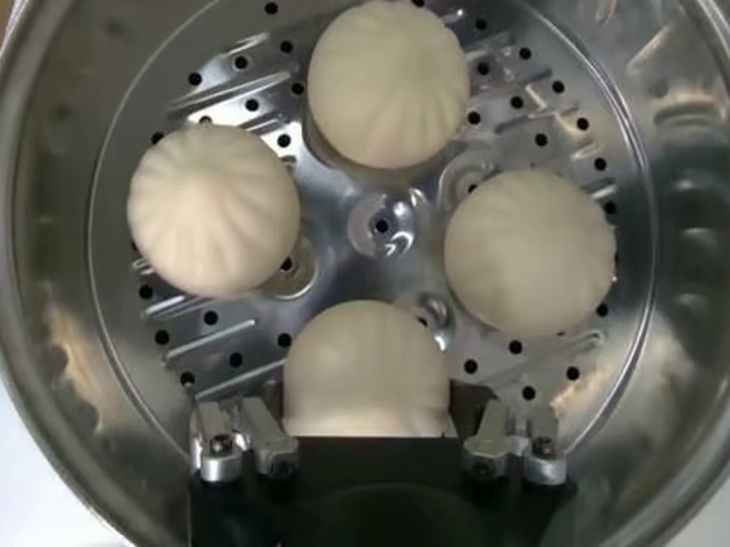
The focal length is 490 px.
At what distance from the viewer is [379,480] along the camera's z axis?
14.4 centimetres

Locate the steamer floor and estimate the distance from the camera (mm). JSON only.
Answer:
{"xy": [382, 231], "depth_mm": 245}

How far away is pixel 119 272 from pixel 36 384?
8.1 cm

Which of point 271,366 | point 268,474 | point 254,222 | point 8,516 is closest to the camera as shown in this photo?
point 268,474

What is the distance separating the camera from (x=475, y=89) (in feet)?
0.834

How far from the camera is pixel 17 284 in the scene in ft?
0.548

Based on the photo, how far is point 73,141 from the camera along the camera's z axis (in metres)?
0.212

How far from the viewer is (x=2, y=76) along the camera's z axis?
6.52 inches

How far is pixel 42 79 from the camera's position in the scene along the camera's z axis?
0.179 m

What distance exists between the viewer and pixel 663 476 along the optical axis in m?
0.176

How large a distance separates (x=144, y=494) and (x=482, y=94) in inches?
9.33

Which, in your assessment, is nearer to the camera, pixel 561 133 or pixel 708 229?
pixel 708 229

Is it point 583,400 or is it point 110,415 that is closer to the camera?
point 110,415

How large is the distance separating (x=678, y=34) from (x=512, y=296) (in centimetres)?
12.4

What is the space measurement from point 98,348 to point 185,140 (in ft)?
0.348

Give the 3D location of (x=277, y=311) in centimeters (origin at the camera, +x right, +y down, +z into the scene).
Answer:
(-4.4, 1.9, 23.8)

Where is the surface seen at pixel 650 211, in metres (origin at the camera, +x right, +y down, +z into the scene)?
(0.141, -0.030, 0.247)

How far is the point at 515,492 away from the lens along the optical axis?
14.3 cm
